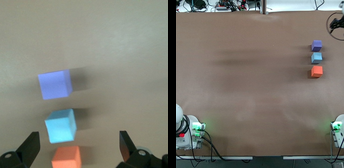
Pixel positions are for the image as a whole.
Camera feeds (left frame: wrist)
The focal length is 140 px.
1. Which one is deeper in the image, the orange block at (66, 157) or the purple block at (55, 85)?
the orange block
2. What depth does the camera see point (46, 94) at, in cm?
32.3 cm
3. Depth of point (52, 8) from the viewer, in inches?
13.1 in
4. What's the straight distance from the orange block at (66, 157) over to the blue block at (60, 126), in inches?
4.4 in
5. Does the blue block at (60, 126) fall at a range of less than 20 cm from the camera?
no
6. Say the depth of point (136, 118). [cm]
36.8 cm
